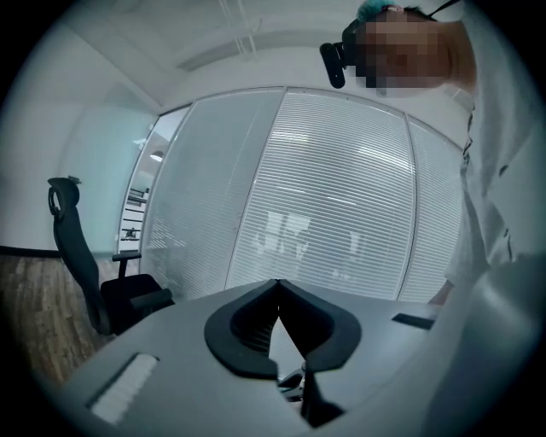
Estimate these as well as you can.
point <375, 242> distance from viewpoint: 62.7 cm
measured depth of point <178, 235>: 90.9 cm
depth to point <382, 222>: 63.2 cm
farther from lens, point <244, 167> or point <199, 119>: Point <199, 119>
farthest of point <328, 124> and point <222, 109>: Point <222, 109>
